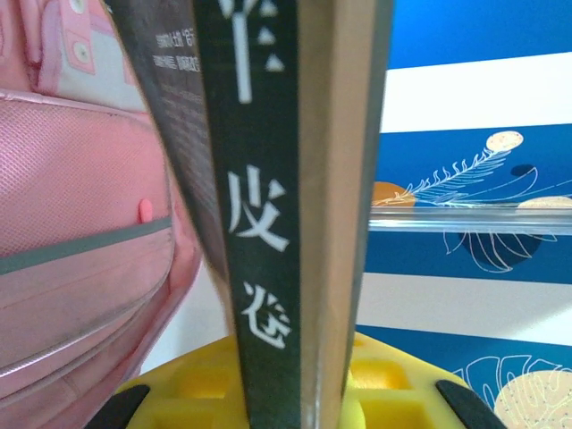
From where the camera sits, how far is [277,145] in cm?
4.1

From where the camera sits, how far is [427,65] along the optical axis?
43.3 centimetres

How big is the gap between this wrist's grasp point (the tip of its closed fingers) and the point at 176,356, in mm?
422

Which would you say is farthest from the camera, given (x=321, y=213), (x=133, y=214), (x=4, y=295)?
(x=133, y=214)

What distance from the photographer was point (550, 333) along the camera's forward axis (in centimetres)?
62.5

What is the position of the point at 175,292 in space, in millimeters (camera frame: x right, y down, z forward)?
(-107, 76, 338)

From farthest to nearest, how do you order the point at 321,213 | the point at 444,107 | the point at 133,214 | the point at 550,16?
the point at 444,107, the point at 550,16, the point at 133,214, the point at 321,213

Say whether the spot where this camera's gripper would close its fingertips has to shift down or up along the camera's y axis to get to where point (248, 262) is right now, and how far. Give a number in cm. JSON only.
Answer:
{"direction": "up", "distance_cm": 2.8}

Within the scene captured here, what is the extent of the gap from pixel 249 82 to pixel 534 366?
0.775m

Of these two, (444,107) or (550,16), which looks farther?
(444,107)

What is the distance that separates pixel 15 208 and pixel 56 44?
0.107m

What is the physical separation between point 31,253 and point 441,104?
49.3cm

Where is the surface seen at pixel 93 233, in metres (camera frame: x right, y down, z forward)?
(-0.131, 0.013, 0.237)

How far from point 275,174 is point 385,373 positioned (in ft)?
0.170

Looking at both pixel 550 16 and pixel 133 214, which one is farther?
pixel 550 16

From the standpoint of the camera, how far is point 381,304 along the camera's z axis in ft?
2.360

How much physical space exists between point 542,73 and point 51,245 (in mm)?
533

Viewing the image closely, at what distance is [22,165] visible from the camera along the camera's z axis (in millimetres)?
189

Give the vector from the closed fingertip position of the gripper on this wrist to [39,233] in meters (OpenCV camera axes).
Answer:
(-0.144, -0.023, 0.107)

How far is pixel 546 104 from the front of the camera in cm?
46.1

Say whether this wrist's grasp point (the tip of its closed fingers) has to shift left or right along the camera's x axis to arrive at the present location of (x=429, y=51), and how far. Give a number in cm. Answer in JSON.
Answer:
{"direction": "right", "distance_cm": 16.9}

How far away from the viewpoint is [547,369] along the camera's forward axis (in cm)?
60.5

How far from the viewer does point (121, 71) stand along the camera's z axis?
0.890 ft

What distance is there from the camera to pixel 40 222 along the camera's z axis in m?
0.201

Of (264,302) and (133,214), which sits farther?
(133,214)

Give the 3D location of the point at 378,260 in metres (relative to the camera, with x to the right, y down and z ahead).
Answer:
(0.199, 0.100, 0.758)

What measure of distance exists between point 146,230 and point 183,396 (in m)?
0.245
